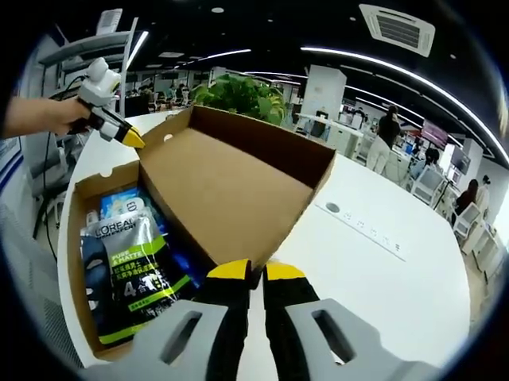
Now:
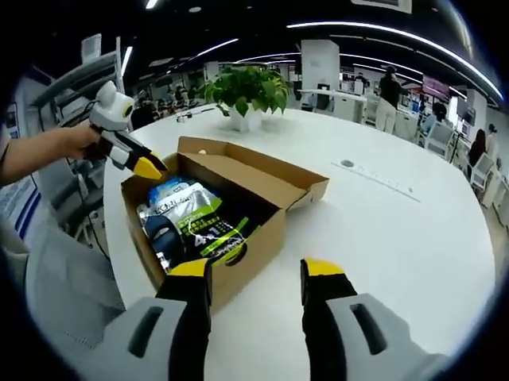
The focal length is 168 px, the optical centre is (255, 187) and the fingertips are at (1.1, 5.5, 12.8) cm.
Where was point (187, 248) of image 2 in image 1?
[115, 295]
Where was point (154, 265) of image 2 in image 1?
[80, 302]
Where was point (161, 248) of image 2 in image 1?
[91, 284]
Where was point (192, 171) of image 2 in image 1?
[148, 189]
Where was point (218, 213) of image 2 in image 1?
[157, 259]
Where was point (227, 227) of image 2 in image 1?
[163, 282]
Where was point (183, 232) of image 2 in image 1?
[114, 273]
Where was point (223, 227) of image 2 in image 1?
[159, 280]
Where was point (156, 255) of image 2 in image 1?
[85, 290]
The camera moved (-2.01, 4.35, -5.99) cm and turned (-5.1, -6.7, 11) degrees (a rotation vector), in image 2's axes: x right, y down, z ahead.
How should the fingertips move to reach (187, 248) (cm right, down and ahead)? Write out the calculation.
Same point in image 1: (115, 295)
Lens distortion: too large to triangulate
Depth by eye ≈ 17.0 cm
Right of the camera ≈ -7.7 cm
Down from the camera ≈ 7.0 cm
From the fingertips = (right, down, depth) − fingertips = (-7.7, 7.0, 17.0) − (1.1, 5.5, 12.8) = (-8.8, 1.5, 4.2) cm
Would closing now pinch that exact spot? no
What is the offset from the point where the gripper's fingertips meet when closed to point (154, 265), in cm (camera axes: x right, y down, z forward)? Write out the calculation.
Same point in image 1: (80, 302)
Lens distortion: too large to triangulate
Depth by eye ≈ 14.5 cm
Right of the camera ≈ -11.0 cm
Down from the camera ≈ 8.6 cm
From the fingertips = (right, down, depth) − fingertips = (-11.0, 8.6, 14.5) − (1.1, 5.5, 12.8) = (-12.1, 3.1, 1.7) cm
Would closing now pinch that exact spot? no
